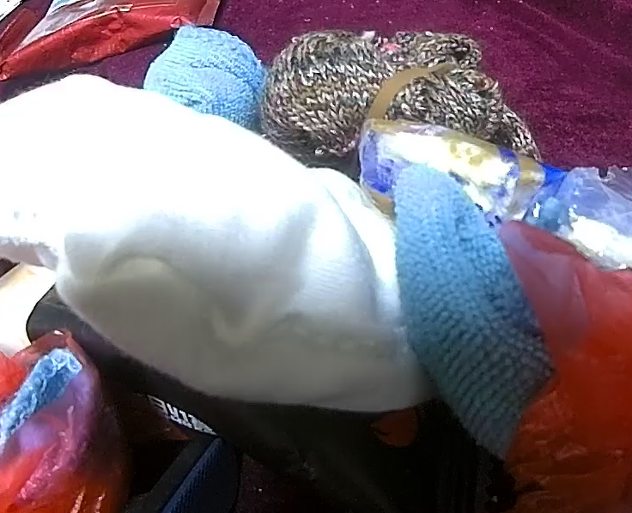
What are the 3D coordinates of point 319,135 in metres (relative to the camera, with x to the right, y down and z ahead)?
(0.000, -0.029, 0.125)

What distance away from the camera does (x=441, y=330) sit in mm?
67

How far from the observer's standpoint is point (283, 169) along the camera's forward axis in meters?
0.07

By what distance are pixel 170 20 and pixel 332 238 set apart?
0.25 m

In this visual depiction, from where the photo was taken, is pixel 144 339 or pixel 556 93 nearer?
pixel 144 339

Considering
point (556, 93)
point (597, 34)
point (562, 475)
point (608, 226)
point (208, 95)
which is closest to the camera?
point (562, 475)

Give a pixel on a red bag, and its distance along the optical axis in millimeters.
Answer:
[602, 419], 57 millimeters

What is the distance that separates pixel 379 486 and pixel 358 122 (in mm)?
82

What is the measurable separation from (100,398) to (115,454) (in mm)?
12

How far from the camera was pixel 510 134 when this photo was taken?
0.12m

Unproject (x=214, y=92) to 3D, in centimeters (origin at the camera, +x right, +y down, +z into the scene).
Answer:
(-3.0, -4.5, 14.1)

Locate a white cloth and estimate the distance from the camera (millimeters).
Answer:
[207,256], 63 millimeters

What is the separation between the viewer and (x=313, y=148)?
0.13m

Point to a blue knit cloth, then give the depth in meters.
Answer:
(464, 291), 0.067 meters

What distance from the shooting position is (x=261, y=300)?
0.07m

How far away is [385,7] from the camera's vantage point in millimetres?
249

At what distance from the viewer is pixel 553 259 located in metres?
0.07

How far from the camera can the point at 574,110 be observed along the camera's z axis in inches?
6.68

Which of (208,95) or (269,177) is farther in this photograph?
(208,95)

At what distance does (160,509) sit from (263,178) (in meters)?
0.06
